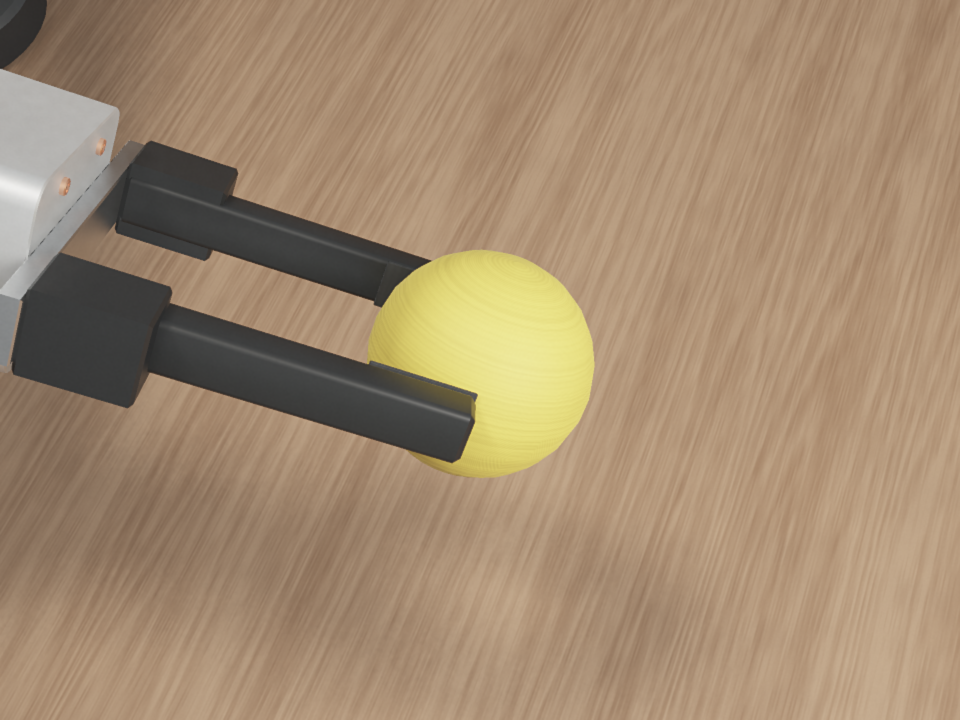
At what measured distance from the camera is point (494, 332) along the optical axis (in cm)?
33.1

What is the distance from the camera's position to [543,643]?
0.608 metres

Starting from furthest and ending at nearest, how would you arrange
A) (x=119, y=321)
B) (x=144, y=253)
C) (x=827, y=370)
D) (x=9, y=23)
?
(x=9, y=23) → (x=144, y=253) → (x=827, y=370) → (x=119, y=321)

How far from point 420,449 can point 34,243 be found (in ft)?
0.362

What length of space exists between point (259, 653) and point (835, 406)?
33.0 centimetres

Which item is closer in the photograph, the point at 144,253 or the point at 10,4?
the point at 144,253

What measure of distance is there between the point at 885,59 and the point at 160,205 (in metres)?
0.567

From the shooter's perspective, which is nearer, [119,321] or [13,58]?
[119,321]

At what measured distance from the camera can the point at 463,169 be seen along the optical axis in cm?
75.3

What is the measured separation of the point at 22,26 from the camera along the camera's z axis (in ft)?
2.589

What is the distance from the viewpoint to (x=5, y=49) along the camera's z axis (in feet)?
2.576

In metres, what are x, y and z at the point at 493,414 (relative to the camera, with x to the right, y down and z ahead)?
(0.004, 0.015, 0.333)

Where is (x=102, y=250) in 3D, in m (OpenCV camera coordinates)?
(-0.222, -0.064, 0.727)

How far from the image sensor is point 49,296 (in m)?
0.290

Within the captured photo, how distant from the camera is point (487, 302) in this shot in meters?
0.334

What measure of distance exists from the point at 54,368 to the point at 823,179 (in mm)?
556

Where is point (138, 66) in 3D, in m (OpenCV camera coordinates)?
(-0.221, -0.190, 0.798)

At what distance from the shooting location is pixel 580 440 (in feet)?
2.173

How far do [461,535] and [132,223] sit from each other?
304mm

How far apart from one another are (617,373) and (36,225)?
421mm

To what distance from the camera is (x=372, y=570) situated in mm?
628

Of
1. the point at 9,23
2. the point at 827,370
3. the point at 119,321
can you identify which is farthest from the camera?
the point at 9,23
